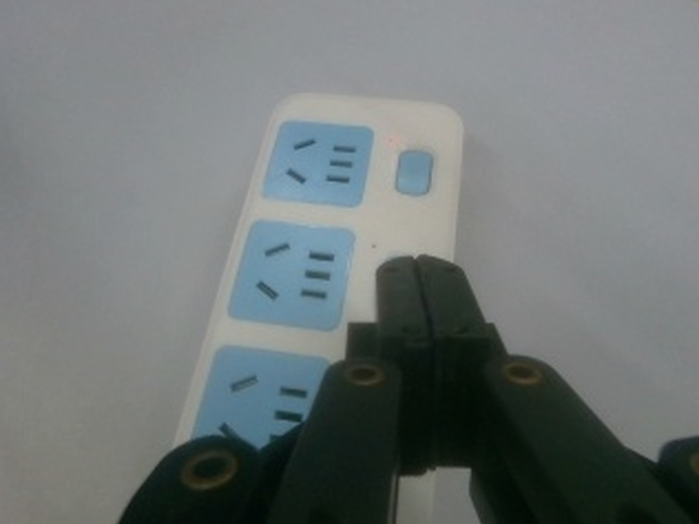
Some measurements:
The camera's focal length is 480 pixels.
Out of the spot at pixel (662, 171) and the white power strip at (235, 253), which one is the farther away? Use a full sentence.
As for the spot at pixel (662, 171) and the white power strip at (235, 253), the farther away is the spot at pixel (662, 171).

